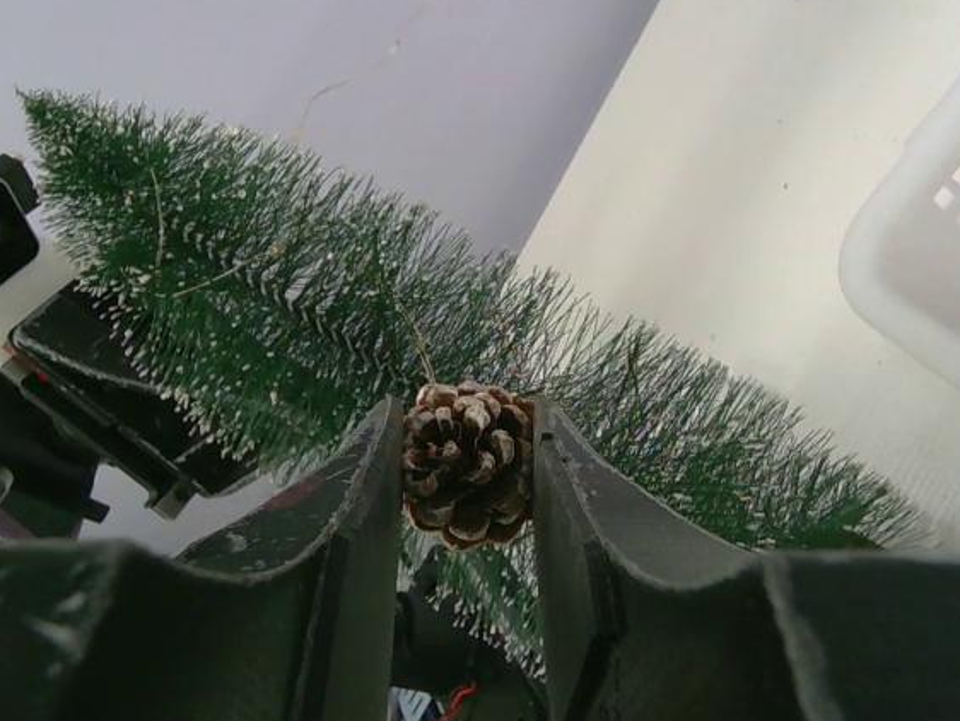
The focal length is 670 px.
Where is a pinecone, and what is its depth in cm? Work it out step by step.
Pixel: (468, 431)
Edge pixels: (465, 547), (469, 382)
Span in pixels = √((469 − 465)² + (547 − 382)²) = 165 px
Actual span ≈ 3.6 cm
Depth = focal length × actual span / span in pixels = 670 × 3.6 / 165 = 14.6 cm
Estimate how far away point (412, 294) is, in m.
0.194
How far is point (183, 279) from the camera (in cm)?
19.9
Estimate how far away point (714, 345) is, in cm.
43.4
